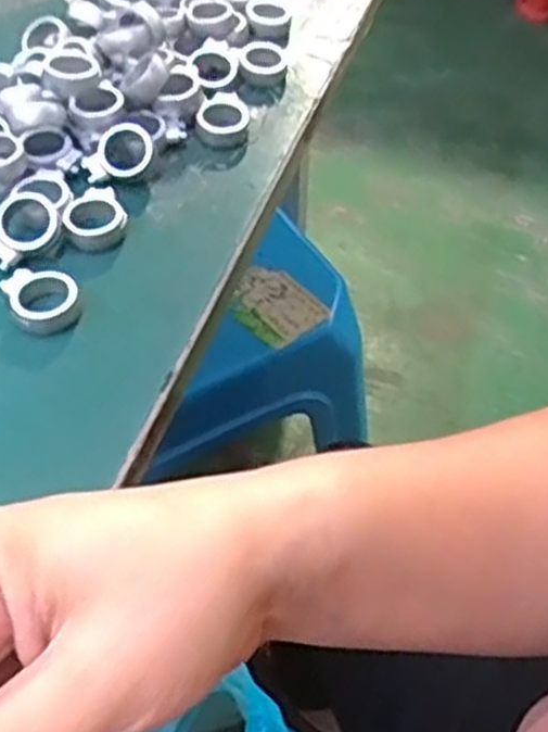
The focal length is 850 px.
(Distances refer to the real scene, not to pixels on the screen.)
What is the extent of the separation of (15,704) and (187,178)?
266 mm

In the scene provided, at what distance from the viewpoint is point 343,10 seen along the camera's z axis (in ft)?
1.62

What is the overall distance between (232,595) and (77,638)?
0.123 ft

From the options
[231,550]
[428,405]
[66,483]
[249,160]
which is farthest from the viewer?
[428,405]

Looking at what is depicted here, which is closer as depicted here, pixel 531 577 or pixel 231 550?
pixel 231 550

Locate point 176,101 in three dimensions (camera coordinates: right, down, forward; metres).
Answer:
(-0.046, -0.127, 0.410)

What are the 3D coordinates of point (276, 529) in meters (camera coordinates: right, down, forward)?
(0.001, 0.042, 0.220)

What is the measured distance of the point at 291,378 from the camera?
695 millimetres

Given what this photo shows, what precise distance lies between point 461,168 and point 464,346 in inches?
16.65

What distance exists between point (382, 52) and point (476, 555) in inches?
60.97

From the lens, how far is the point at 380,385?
48.00 inches

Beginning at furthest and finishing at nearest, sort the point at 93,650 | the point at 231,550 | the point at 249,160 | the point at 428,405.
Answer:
the point at 428,405
the point at 249,160
the point at 231,550
the point at 93,650

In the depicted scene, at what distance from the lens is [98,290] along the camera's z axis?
1.174 ft

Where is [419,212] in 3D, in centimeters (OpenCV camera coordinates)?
(24.4, -25.8, 140.9)

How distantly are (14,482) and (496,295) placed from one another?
1128 millimetres

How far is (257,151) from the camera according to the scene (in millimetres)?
413

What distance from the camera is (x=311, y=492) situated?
0.23m

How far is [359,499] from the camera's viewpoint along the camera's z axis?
241 millimetres

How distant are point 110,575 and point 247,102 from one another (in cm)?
30.5

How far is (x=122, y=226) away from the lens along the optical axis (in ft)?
1.23

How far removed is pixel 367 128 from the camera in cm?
151.3

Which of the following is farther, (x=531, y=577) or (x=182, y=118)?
(x=182, y=118)

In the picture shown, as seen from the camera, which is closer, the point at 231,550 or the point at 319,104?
the point at 231,550
